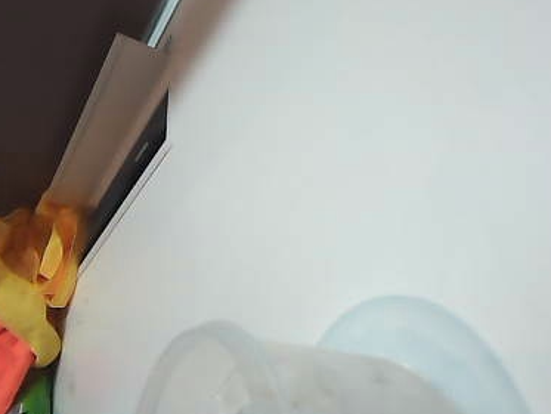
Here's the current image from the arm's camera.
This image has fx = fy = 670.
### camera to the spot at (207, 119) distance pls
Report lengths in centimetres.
approx. 50.0 cm

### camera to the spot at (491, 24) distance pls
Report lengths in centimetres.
approx. 24.0 cm

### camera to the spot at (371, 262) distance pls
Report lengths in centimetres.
approx. 27.8 cm

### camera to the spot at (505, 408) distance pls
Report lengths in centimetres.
approx. 20.4 cm

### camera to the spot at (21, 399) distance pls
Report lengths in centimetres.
approx. 83.3 cm

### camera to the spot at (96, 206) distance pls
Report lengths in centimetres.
approx. 83.6 cm

